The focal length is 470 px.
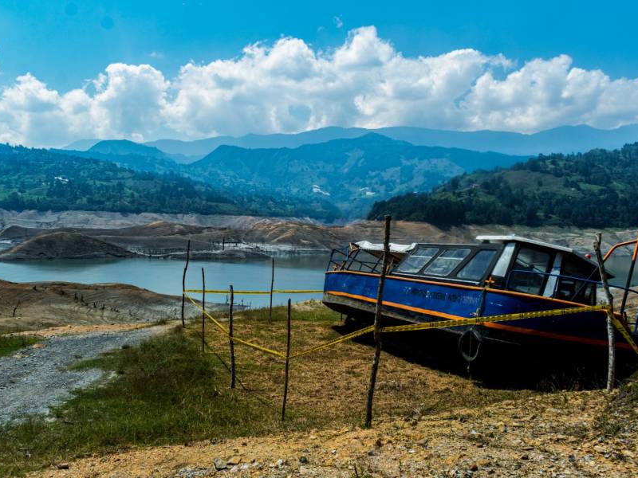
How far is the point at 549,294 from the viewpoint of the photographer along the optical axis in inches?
438

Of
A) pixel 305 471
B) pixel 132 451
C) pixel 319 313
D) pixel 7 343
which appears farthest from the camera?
pixel 319 313

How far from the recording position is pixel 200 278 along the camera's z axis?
62.5 m

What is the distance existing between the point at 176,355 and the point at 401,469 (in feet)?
31.3

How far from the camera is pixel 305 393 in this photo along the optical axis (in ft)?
34.3

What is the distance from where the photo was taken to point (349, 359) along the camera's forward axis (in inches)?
525

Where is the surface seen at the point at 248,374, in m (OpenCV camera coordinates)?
(-1.80, 3.46, 12.09)

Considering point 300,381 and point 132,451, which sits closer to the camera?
point 132,451

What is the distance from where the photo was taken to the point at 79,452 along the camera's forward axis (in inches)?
281

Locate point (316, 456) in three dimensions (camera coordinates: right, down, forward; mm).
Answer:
(-36, 2811, 6112)

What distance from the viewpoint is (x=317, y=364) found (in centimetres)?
1286

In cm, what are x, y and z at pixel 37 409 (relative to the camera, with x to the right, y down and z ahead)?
(-564, 342, 944)

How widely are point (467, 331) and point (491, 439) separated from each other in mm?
4764

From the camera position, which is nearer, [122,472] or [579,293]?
[122,472]

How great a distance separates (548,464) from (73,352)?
14.5 metres

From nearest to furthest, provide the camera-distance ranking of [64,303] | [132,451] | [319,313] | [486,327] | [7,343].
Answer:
[132,451] → [486,327] → [7,343] → [319,313] → [64,303]

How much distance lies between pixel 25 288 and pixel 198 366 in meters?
33.2

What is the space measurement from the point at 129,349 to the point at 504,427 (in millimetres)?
12348

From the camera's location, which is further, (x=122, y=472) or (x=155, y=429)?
(x=155, y=429)

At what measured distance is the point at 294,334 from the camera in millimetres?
16878

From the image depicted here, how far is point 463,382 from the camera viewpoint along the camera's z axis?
11.1 m

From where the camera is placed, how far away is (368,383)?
36.2 ft

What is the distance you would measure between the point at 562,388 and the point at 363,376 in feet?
14.2
